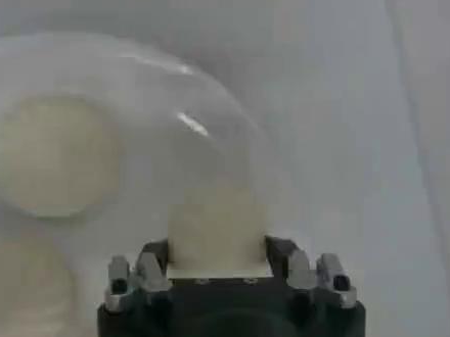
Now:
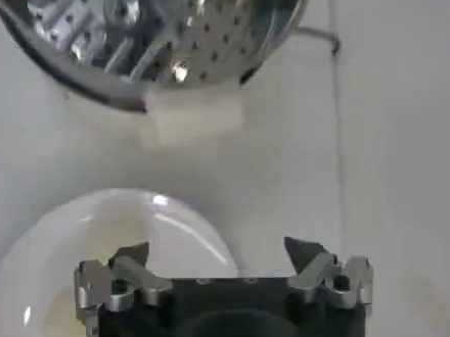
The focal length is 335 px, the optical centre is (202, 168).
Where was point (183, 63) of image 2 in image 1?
out of view
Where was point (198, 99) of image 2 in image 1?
out of view
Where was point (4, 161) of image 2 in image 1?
out of view
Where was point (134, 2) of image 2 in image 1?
out of view
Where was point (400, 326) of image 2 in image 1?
out of view
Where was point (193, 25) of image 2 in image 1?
out of view
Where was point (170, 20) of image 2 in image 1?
out of view
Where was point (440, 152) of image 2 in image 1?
out of view
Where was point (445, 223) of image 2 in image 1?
out of view
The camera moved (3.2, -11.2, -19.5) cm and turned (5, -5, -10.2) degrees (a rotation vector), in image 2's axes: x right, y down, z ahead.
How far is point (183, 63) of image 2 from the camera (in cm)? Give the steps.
Match in image 1: out of view, so can't triangulate
Depth by eye ≈ 33.8 cm
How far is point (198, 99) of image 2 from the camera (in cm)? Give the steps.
Match in image 1: out of view, so can't triangulate
Depth by eye ≈ 28.0 cm
